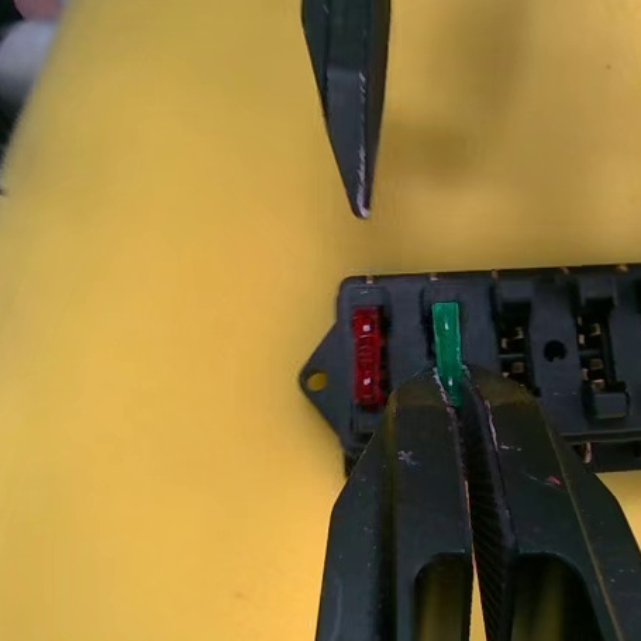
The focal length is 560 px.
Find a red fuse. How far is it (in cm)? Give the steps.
Position in the image: (369, 358)
Edge pixels: (367, 306), (370, 410)
Apparent span = sqrt((370 - 367)^2 + (410 - 306)^2) = 104 px
Actual span ≈ 2.2 cm
Depth = focal length * actual span / apparent span = 560 * 2.2 / 104 = 11.8 cm
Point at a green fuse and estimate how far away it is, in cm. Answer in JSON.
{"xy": [444, 338], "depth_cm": 11.5}
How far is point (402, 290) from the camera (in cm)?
12.3
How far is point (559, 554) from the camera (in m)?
0.059
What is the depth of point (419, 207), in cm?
15.2
